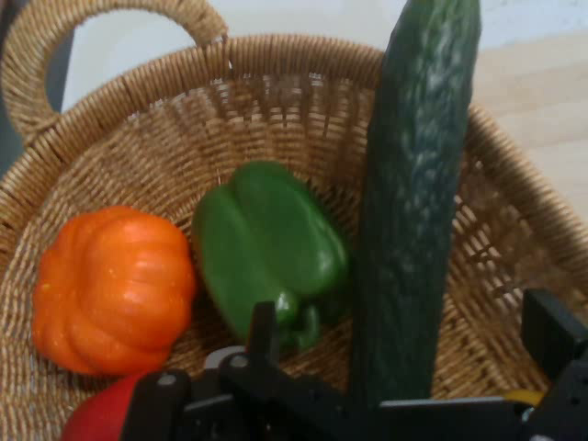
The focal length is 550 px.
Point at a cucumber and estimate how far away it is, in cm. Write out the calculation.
Location: (424, 94)
Edge pixels: (363, 194), (454, 207)
Size in the image = sqrt((454 - 363)^2 + (207 - 194)^2) = 92 px
True size ≈ 3.4 cm
Depth = focal length * true size / size in the image = 550 * 3.4 / 92 = 20.3 cm
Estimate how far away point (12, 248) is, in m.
0.262
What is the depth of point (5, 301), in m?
0.260
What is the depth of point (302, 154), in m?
0.306
